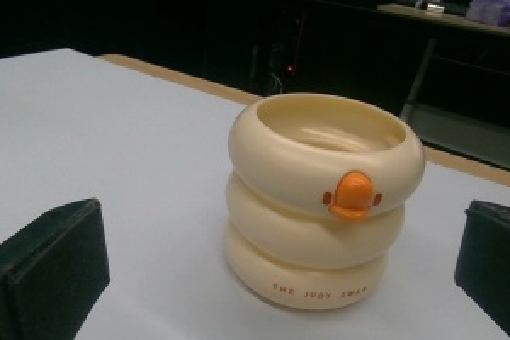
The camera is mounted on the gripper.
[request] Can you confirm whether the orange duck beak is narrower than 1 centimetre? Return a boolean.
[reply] false
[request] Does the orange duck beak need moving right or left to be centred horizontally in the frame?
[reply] left
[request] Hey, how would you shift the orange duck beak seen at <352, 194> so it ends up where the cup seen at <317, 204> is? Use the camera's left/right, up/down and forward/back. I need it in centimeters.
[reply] 1.4 centimetres to the left, 0.4 centimetres down and 0.8 centimetres forward
